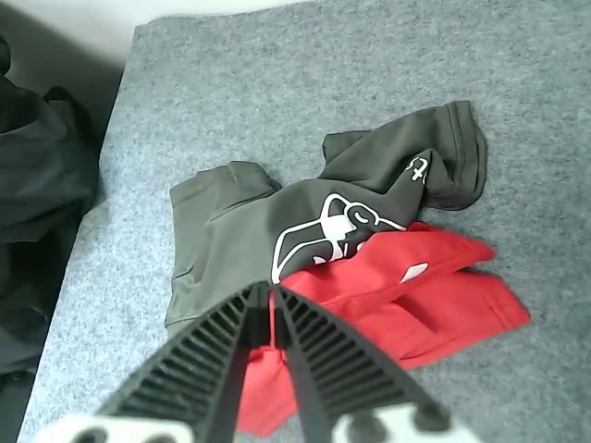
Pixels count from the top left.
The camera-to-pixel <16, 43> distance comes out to 24.5 inches.
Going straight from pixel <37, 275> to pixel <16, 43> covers 14.4 inches.
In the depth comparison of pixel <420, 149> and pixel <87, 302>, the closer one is pixel <420, 149>.
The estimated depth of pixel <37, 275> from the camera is 20.2 inches.
